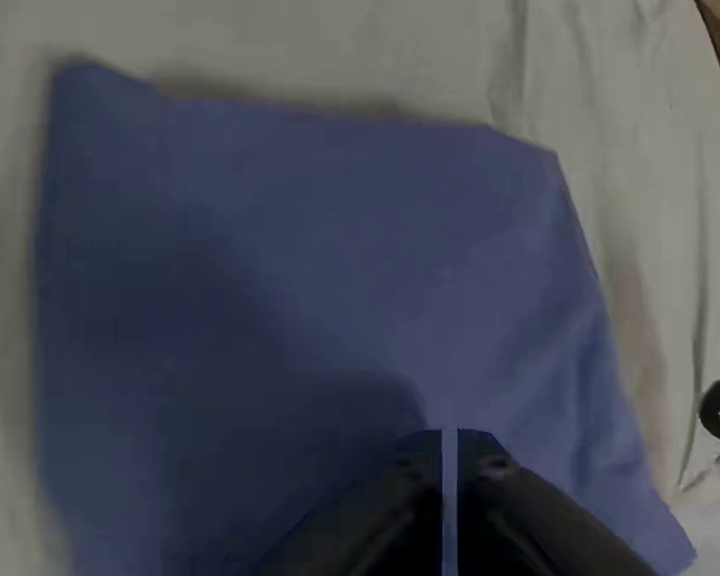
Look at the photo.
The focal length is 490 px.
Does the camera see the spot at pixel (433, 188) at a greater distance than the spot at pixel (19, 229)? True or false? True
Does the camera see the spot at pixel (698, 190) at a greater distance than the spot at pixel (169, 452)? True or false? True
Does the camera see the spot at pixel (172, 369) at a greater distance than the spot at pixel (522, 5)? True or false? False
